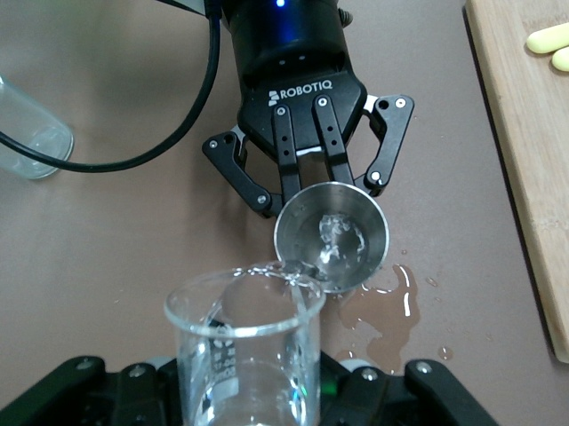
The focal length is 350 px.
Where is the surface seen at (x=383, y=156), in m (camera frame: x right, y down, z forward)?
(0.053, -0.032, 0.187)

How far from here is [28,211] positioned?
343 millimetres

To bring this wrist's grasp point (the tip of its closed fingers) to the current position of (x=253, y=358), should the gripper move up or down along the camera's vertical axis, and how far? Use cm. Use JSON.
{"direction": "up", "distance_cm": 1.9}

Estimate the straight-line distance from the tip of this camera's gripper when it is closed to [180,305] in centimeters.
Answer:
5.9

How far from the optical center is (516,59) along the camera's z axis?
29.0 centimetres

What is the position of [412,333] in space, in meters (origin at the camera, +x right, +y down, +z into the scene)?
(0.092, 0.087, 0.250)

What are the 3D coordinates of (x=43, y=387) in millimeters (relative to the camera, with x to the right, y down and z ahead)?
(-62, 44, 86)

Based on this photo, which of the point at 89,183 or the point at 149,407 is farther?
the point at 89,183

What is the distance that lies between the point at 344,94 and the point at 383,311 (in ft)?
0.526

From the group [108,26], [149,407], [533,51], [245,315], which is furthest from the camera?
[108,26]

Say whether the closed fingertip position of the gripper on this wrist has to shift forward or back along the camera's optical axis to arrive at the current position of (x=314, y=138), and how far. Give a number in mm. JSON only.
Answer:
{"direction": "forward", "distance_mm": 25}

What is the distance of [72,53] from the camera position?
41.1cm

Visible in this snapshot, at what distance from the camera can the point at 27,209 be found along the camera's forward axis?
344 millimetres

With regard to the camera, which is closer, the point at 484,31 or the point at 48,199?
the point at 484,31

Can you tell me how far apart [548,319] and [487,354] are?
0.047 m

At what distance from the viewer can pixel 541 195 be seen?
249 mm

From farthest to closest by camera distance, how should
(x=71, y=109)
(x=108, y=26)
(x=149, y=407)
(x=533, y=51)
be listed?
(x=108, y=26), (x=71, y=109), (x=533, y=51), (x=149, y=407)

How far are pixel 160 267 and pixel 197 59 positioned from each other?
0.755ft

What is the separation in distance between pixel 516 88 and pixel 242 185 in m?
0.248

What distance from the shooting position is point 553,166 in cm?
25.5

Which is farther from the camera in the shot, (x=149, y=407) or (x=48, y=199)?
(x=48, y=199)

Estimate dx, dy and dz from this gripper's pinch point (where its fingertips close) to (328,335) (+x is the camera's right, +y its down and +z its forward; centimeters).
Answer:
(4.2, 3.2, 9.5)

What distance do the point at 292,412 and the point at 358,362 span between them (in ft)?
0.188

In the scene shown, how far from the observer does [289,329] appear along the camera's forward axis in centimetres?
10.8

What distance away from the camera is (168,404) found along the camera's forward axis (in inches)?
3.69

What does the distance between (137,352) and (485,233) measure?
0.960 feet

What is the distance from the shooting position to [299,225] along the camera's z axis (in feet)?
0.574
